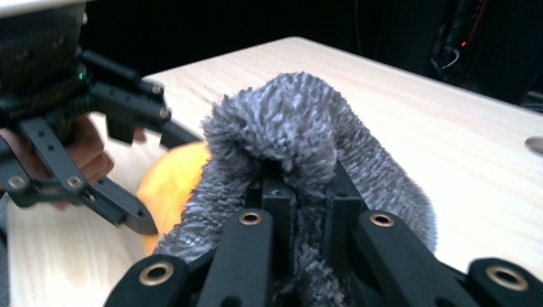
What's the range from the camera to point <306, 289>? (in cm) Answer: The camera is 7.9cm from point <306, 289>.
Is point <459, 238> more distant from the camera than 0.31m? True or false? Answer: False.
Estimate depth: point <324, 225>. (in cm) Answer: 7.9cm, roughly.
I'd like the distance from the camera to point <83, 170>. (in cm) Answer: Looks like 21.2cm.
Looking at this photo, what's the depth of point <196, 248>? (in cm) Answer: Roughly 8.0cm from the viewpoint.
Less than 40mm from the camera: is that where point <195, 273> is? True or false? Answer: False.
